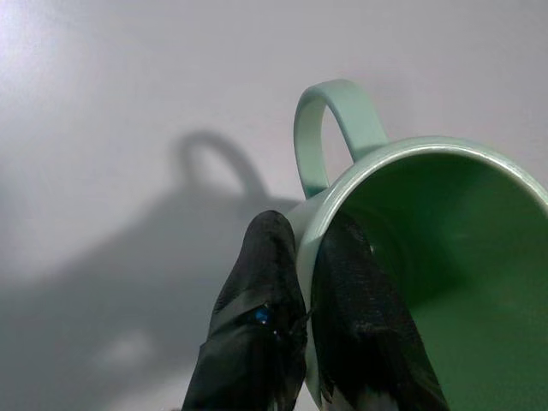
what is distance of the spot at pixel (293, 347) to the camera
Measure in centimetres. 6 cm
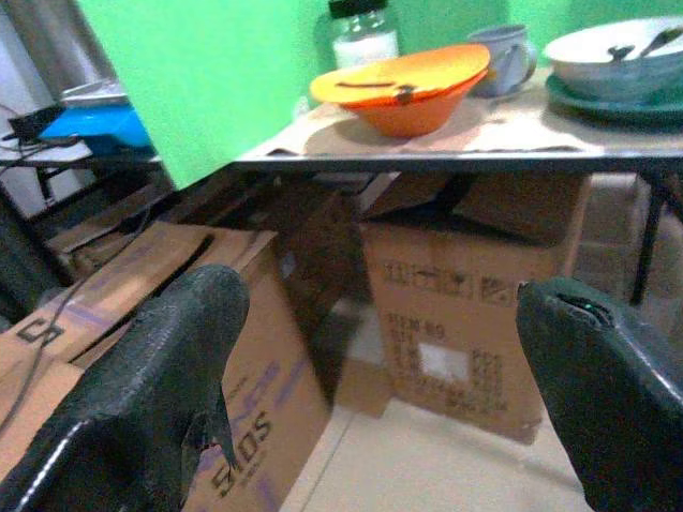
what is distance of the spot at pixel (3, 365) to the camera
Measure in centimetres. 58 cm
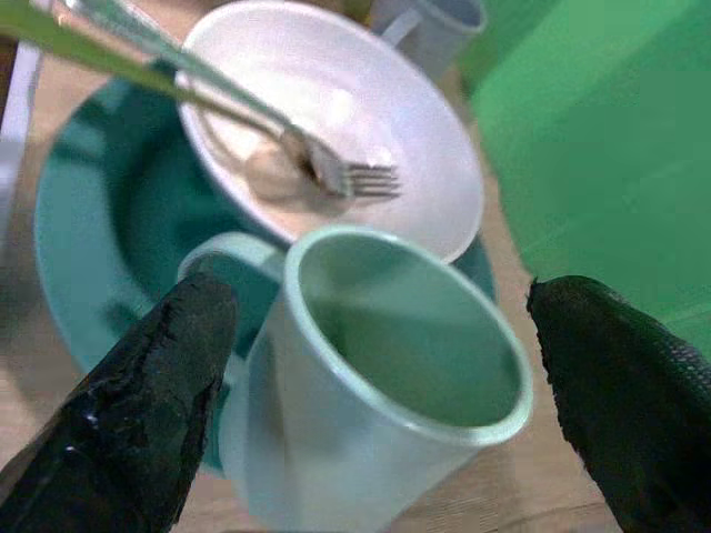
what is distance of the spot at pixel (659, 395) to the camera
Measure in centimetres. 6 cm
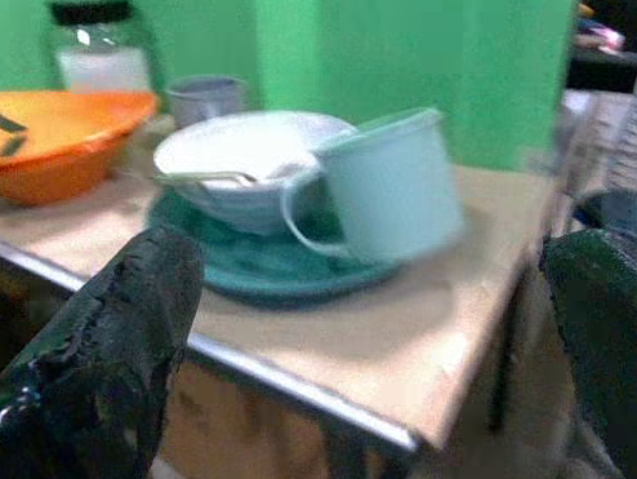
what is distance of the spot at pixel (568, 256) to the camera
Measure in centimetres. 9 cm
